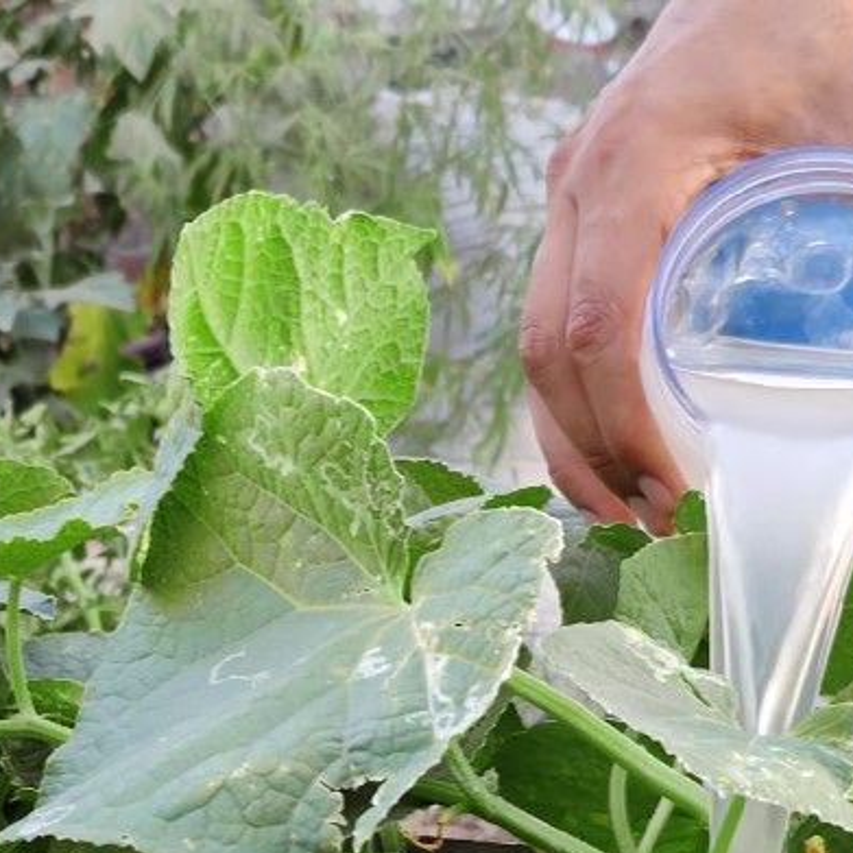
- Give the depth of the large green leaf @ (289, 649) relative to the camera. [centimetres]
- The large green leaf @ (289, 649) sits about 83 cm away.
